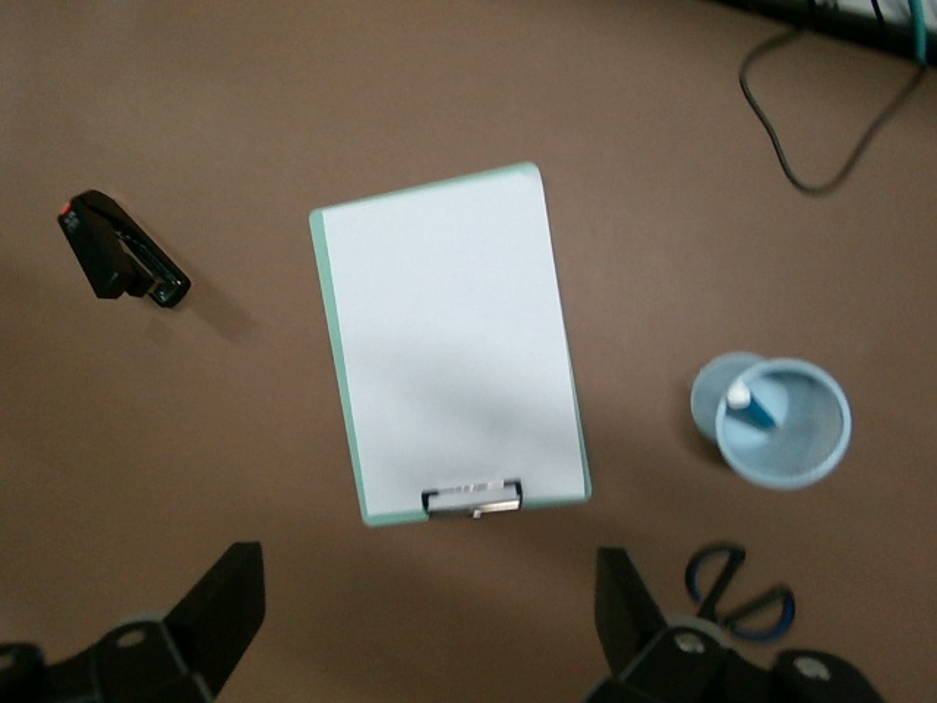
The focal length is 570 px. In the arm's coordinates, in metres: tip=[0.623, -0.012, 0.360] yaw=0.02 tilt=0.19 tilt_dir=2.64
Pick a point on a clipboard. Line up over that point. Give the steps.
Clipboard: pixel (441, 292)
Spot straight below the gripper: (522, 410)
Gap right in the picture ≈ -0.074 m
Gap up in the picture ≈ 0.110 m
Picture right, in the arm's axes = (cos(yaw), sin(yaw)) = (cos(0.02), sin(0.02)) = (1.000, 0.020)
Picture up, in the arm's axes = (-sin(yaw), cos(yaw)) = (-0.020, 1.000)
Move = gap right × picture right + gap up × picture up = -0.074 × (1.000, 0.020) + 0.110 × (-0.020, 1.000) = (-0.076, 0.109) m
Goal = tip + move = (0.623, -0.012) + (-0.076, 0.109) = (0.547, 0.097) m
Length of the move = √((-0.076)² + 0.109²) = 0.133 m
Already lined up (within 0.02 m)? 0.133 ≥ 0.02, so no
